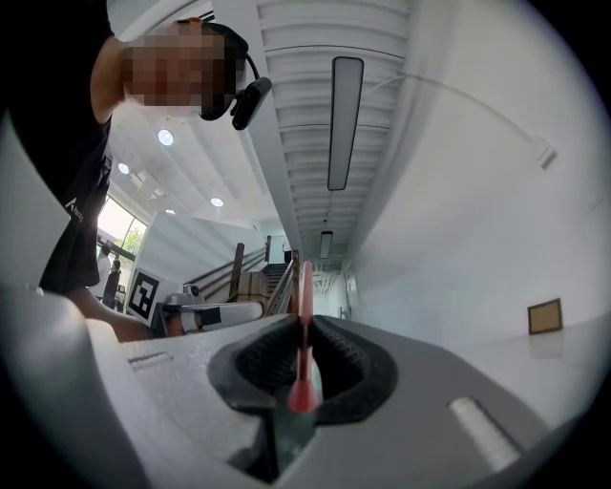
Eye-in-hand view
[request] What's the camera's distance to the surface at x=347, y=242?
[reply] 3.9 metres
[request] Tell me the distance from the camera to the surface at x=417, y=218.
[reply] 1.1 metres
[request] Depth difference? the surface at x=238, y=240 vs. the surface at x=320, y=135.
[reply] 2.7 metres
